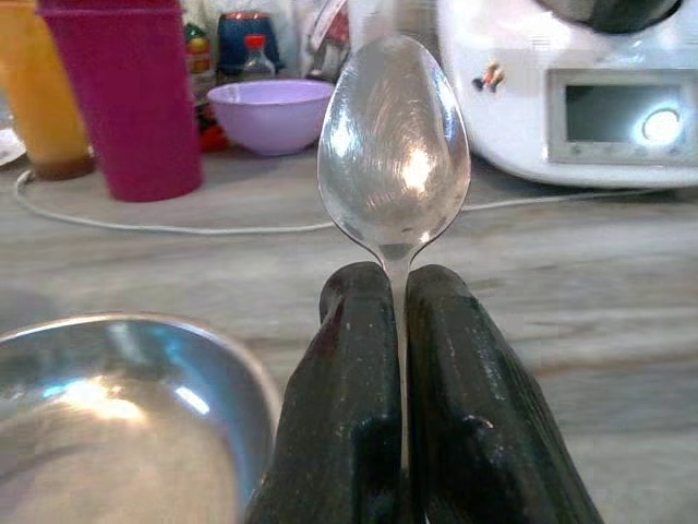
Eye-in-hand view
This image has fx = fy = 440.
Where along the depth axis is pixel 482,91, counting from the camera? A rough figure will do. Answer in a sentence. That's 0.38 meters.
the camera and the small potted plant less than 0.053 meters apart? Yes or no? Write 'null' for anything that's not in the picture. null
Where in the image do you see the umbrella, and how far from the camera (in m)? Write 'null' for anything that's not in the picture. null
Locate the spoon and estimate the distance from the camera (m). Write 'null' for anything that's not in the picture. 395,143, 0.12 meters
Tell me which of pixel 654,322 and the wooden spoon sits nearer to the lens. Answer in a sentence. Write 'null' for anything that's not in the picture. null
